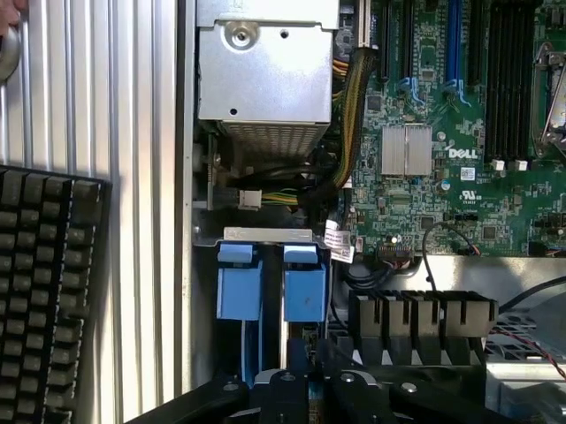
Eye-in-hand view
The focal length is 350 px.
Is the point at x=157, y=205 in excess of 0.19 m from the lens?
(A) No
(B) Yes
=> B
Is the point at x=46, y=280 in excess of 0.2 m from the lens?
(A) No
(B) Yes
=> B
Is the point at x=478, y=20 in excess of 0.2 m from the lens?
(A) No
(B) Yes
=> B
